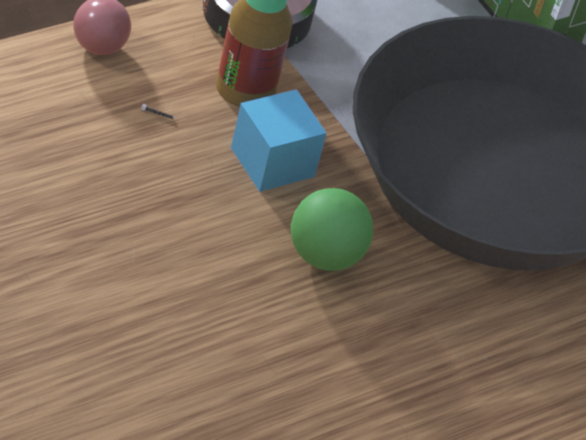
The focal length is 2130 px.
[request] How far from the camera would you say the block at <277, 140> is, in feet? Return JSON.
[reply] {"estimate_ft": 4.9}
[request] Range to point <543, 175>, in feet? Return JSON.
[reply] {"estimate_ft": 5.2}
[request] Report the depth value at the bolt at <156, 111>. Answer in feet. Return JSON.
[reply] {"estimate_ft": 5.1}
[request] Please determine how far apart point <154, 380> and the block at <277, 140> are. Answer in feet. Return JSON.
[reply] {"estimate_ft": 0.7}
[request] When you look at this picture and think about how far things are from the camera, which would you say is nearer, point <453, 61> or point <154, 380>? Return JSON.
[reply] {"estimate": "point <154, 380>"}
[request] dist point <543, 175> to the bolt at <156, 111>, in feet? Return JSON.
[reply] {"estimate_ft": 0.9}
[request] How far is the ball at <102, 26> from me, looking through this camera, in feet? Return JSON.
[reply] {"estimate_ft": 5.1}
[request] Quick one: depth of point <552, 114>, in feet? Return JSON.
[reply] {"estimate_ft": 5.3}
